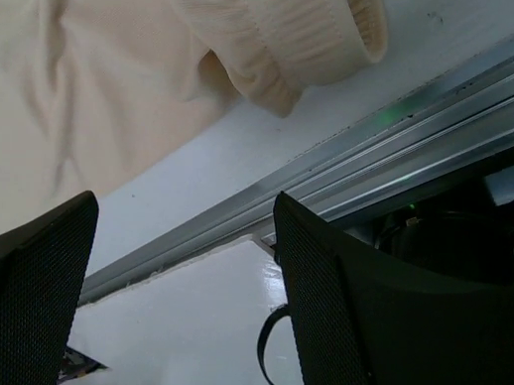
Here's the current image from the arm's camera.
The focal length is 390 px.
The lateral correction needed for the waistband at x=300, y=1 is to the right.
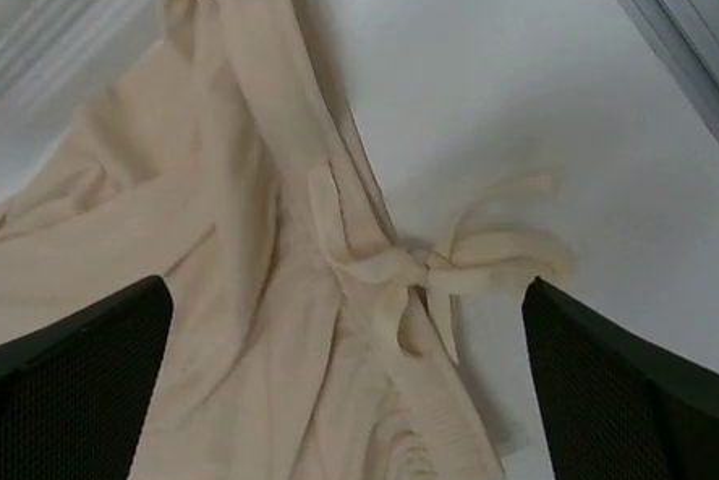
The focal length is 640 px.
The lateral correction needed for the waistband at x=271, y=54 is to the left.
